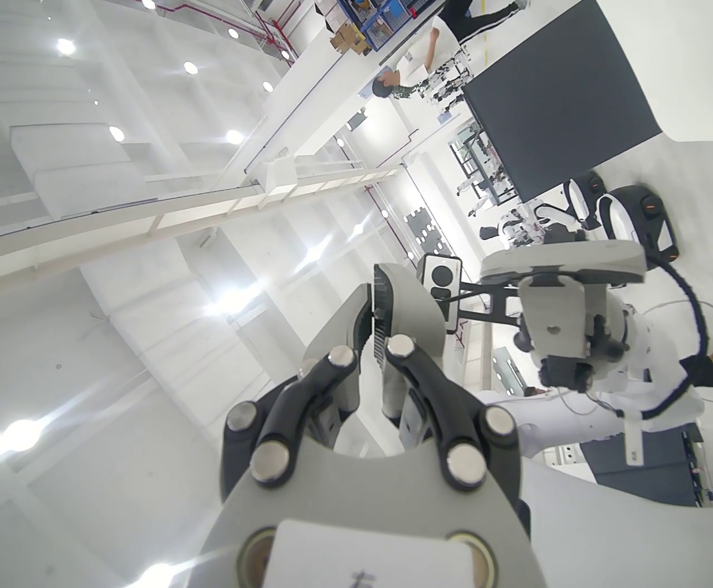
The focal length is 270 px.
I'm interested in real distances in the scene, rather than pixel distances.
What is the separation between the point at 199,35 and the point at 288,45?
2.185 metres

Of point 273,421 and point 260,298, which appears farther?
point 260,298

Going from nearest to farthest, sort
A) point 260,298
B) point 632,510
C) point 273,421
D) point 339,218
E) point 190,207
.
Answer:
point 273,421, point 632,510, point 190,207, point 260,298, point 339,218

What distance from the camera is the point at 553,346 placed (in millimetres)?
167

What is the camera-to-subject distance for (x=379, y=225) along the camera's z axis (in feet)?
24.063

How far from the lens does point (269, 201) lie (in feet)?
15.906

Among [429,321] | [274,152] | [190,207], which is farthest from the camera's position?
[274,152]

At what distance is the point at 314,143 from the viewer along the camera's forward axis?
4.895m

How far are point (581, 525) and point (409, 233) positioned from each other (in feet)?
24.859

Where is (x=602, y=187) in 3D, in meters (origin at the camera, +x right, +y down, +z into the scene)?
(2.440, -1.045, 2.788)

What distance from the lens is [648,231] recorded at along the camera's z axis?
196.8cm

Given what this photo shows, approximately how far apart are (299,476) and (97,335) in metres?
3.737

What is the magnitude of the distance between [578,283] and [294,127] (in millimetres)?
5546

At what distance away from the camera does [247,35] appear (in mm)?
5311

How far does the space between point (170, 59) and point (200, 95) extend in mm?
683

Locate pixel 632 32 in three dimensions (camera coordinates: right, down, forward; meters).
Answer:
(0.424, -0.419, 0.391)

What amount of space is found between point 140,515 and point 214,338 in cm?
185.5

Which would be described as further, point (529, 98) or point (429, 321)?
point (529, 98)

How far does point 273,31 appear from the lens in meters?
5.507

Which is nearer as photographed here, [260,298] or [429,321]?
[429,321]

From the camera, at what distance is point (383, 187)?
24.438 feet

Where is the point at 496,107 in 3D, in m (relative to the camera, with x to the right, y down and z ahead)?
(0.667, -0.968, 1.423)

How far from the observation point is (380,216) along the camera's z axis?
7.481 m
